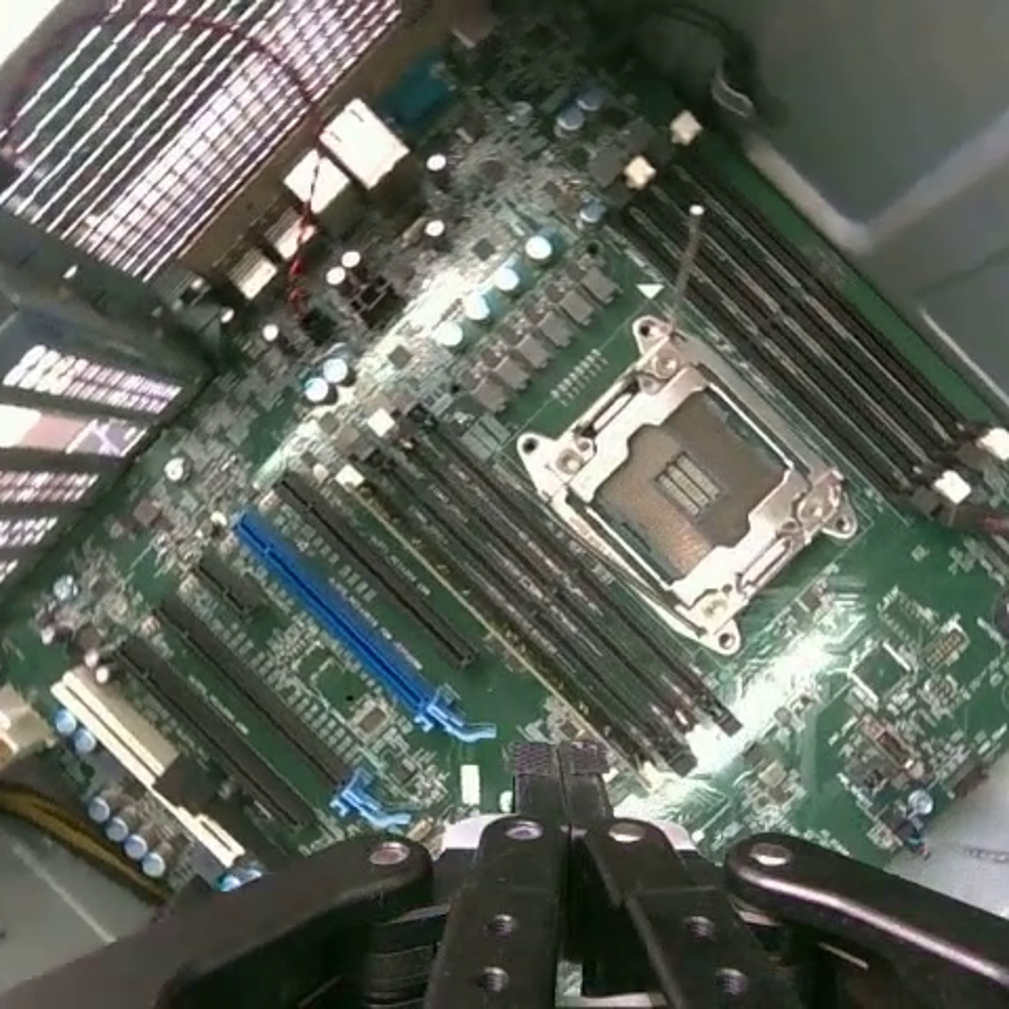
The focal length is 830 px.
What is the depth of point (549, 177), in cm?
28.2
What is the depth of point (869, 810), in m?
0.284
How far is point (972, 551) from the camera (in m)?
0.281
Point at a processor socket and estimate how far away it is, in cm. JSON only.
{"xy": [677, 478], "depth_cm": 28.1}
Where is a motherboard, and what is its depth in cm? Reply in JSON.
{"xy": [577, 452], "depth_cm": 27.9}
